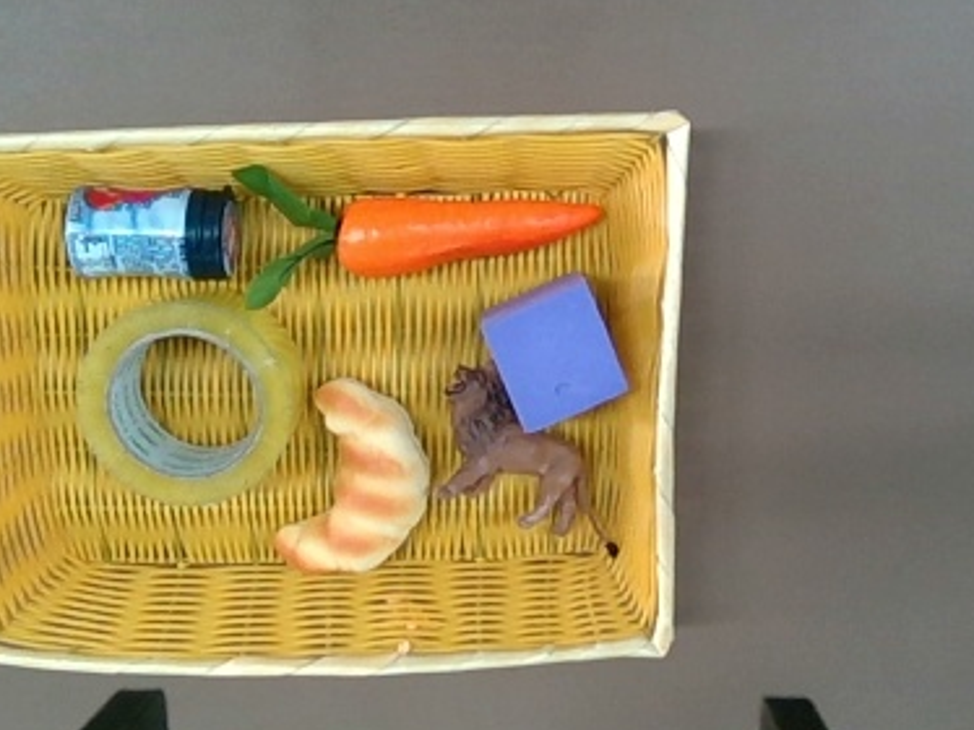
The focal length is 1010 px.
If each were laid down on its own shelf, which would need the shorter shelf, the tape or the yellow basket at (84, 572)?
the tape
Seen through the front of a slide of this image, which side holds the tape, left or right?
left
